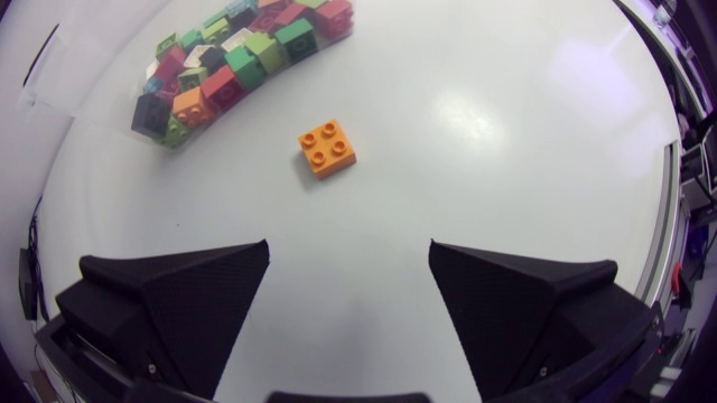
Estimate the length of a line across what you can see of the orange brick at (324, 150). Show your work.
Real span ≈ 3.0 cm
Edges: (307, 159), (346, 139)
Span in the image = √((346 − 307)² + (159 − 139)²) = 44 px
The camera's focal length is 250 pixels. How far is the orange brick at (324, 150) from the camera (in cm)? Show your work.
Distance = focal length × real span ÷ span in the image = 250 × 3.0 ÷ 44 = 17.0 cm
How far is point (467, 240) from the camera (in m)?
0.17
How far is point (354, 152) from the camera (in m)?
0.19
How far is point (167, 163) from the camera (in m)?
0.21
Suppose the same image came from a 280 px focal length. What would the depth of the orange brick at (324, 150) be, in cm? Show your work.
Distance = focal length × real span ÷ span in the image = 280 × 3.0 ÷ 44 = 19.1 cm
